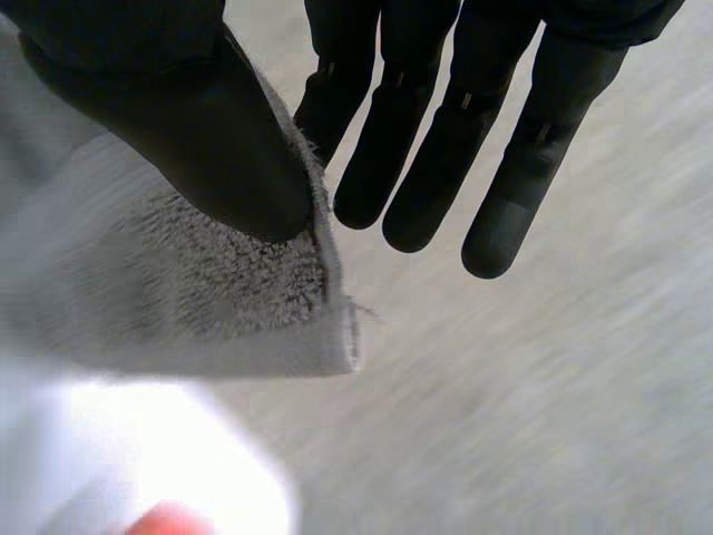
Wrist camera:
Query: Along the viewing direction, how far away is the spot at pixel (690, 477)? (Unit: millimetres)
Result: 621
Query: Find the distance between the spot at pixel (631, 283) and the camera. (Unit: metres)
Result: 0.568
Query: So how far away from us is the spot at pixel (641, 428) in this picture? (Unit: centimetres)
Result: 60.6
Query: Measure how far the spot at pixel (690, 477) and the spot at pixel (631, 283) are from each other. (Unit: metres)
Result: 0.308
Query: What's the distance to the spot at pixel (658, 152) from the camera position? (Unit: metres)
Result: 0.538
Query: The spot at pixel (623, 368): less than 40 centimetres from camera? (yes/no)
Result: no
